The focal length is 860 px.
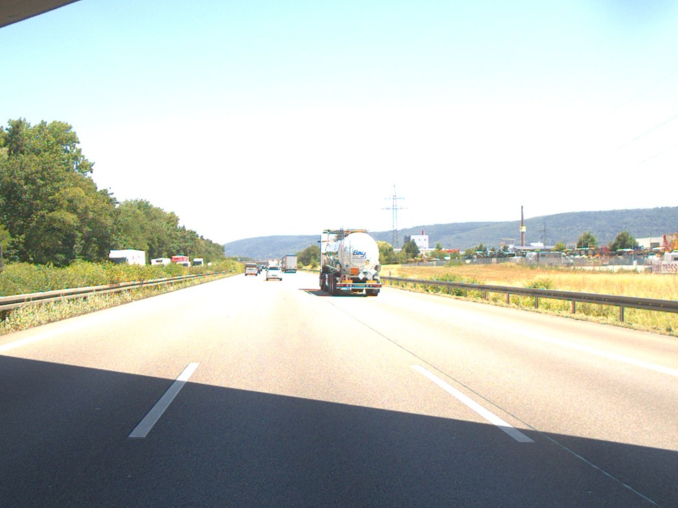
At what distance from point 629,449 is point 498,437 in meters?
1.08

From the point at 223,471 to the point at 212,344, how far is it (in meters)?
10.1

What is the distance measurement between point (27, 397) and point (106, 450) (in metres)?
3.14

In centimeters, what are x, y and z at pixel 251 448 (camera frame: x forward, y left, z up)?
(713, 74, -155)

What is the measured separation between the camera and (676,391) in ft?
36.3

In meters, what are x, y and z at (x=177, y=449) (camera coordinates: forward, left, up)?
(6.97, 1.33, -1.53)

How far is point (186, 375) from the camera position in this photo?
11587 mm

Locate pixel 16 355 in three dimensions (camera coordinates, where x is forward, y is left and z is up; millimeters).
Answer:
(13812, 5321, -1591)

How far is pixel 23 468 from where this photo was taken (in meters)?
6.27

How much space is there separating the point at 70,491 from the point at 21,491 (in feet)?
1.02

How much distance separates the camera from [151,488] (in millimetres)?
5743

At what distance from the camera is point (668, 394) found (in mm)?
10592

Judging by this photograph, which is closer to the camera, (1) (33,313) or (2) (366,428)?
(2) (366,428)

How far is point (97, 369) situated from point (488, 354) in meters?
6.81

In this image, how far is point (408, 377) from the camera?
11.8 metres

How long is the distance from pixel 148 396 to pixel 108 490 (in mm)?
4089

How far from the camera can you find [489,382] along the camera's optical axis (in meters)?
11.5

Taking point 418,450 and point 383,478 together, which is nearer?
point 383,478

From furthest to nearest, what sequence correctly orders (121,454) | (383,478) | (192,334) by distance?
(192,334), (121,454), (383,478)

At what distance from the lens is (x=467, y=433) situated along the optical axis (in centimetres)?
790

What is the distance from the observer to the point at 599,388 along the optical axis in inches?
437

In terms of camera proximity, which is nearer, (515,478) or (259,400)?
(515,478)

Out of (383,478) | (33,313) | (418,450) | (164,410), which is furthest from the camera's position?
(33,313)
